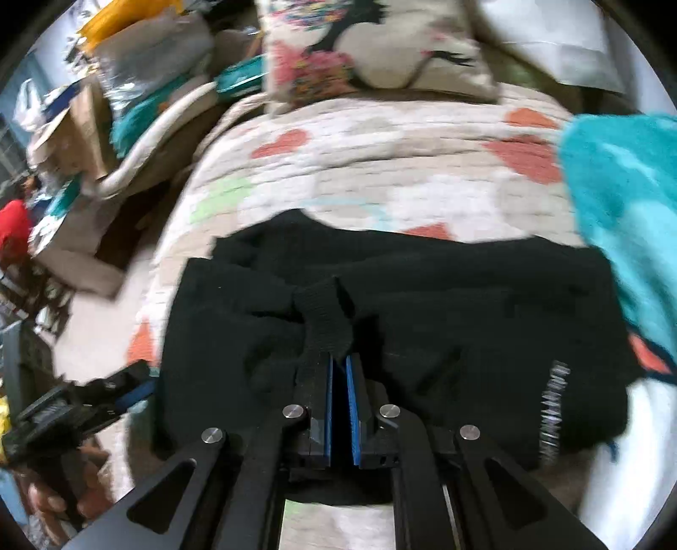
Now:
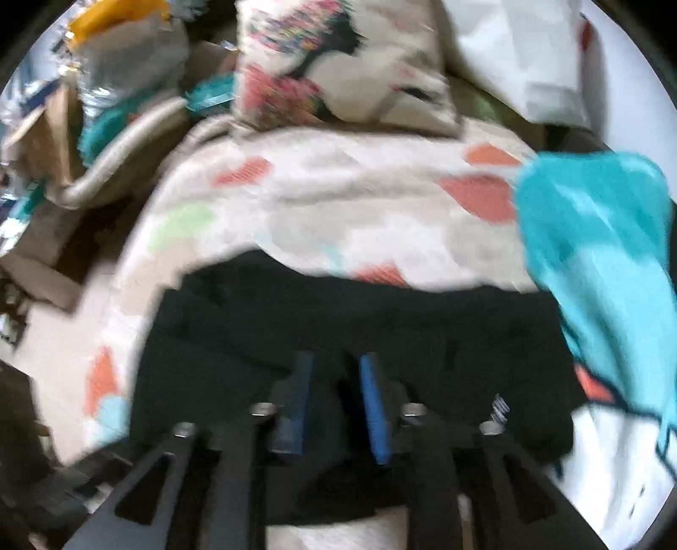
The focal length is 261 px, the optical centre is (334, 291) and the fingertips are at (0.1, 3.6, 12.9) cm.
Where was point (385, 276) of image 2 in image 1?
[433, 234]
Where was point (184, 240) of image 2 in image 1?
[225, 213]
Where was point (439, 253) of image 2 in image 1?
[487, 213]
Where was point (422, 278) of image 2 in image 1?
[472, 236]
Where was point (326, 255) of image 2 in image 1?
[371, 216]
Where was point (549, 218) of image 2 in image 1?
[596, 176]
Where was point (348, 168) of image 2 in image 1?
[387, 130]
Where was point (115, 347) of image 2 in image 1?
[153, 318]
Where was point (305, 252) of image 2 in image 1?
[349, 213]
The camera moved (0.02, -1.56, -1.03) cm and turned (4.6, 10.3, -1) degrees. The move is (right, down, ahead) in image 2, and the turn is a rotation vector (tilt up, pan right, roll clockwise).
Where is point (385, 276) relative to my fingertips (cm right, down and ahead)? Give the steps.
In image 1: (433, 234)
Lens distortion: too large to triangulate
Depth ~ 22.8 cm
Right of the camera = (x - centre x) * depth / focal length = (385 - 334) * 22.8 / 261 = 4.5 cm
Down from the camera = (y - centre y) * depth / focal length = (276 - 291) * 22.8 / 261 = -1.3 cm
Offset = (right, down, depth) - fingertips = (4.5, -1.3, 22.8) - (0.1, 3.6, 12.9) = (4.4, -4.9, 9.9) cm
Between the fingers? no
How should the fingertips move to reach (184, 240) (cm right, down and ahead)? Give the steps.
In image 1: (225, 213)
Lens distortion: too large to triangulate
Depth ~ 27.2 cm
Right of the camera ~ -18.1 cm
Down from the camera ~ -6.1 cm
Offset = (right, down, depth) - fingertips = (-18.1, -6.1, 27.2) - (0.1, 3.6, 12.9) = (-18.2, -9.7, 14.3) cm
Between the fingers? no
